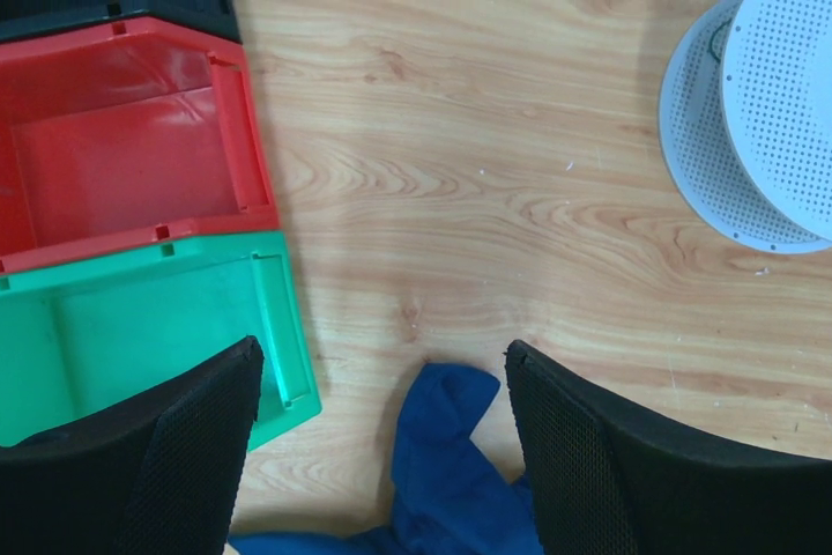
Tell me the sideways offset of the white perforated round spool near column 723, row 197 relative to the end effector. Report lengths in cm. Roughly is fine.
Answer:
24 cm right.
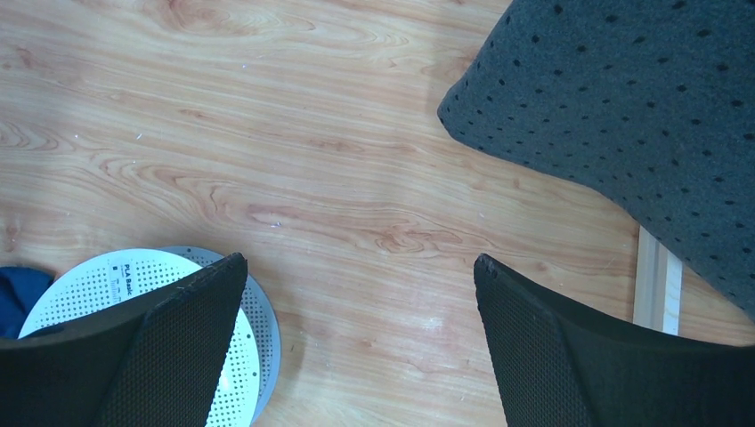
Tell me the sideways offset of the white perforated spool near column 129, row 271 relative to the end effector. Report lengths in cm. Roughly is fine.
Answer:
19 cm left.
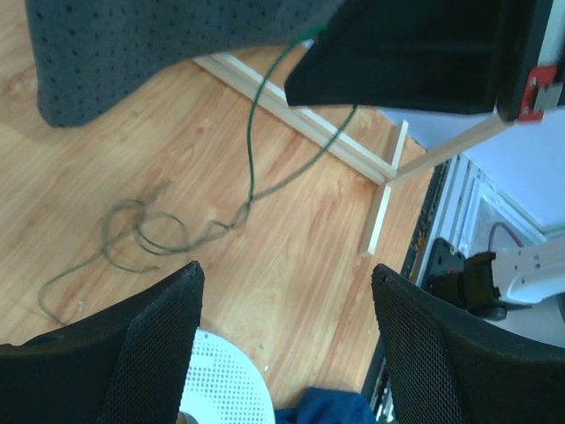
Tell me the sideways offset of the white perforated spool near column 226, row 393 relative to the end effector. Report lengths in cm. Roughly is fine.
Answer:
6 cm left.
